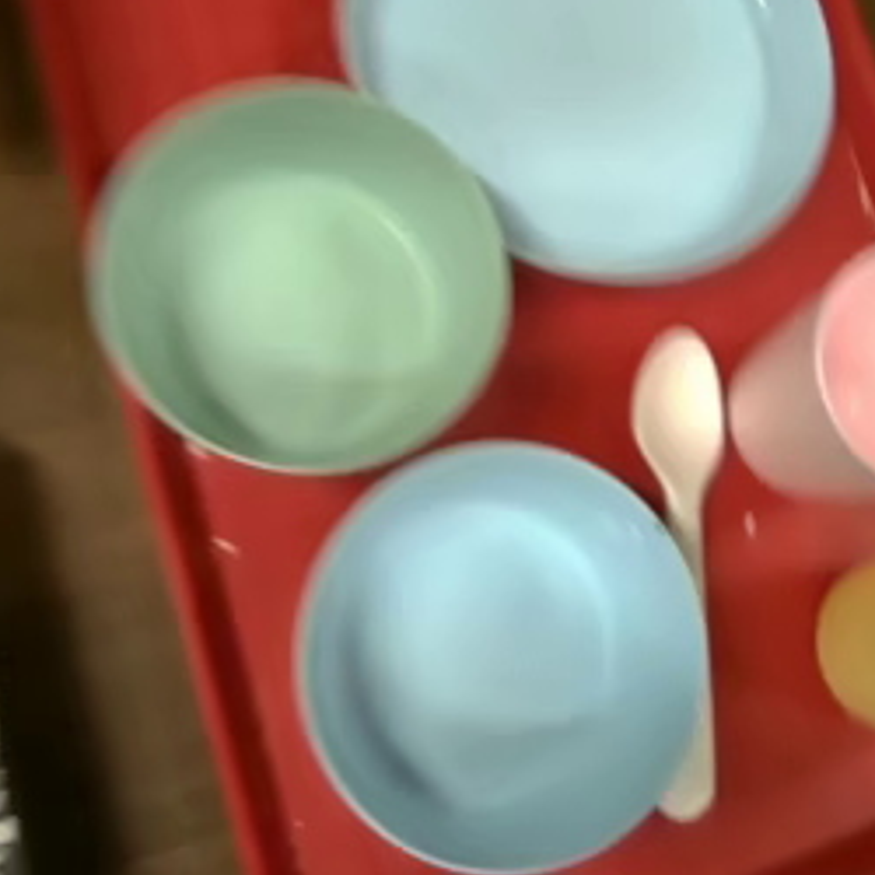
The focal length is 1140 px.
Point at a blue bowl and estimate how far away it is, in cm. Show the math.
Location: (502, 649)
Edge pixels: (458, 870), (543, 448)
Apparent span = √((543 - 458)² + (870 - 448)²) = 430 px
Real span ≈ 12.6 cm
Distance from the camera = focal length × real span / apparent span = 1140 × 12.6 / 430 = 33.4 cm
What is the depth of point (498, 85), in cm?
41.1
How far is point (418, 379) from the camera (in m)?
0.375
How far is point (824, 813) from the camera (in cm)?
38.1
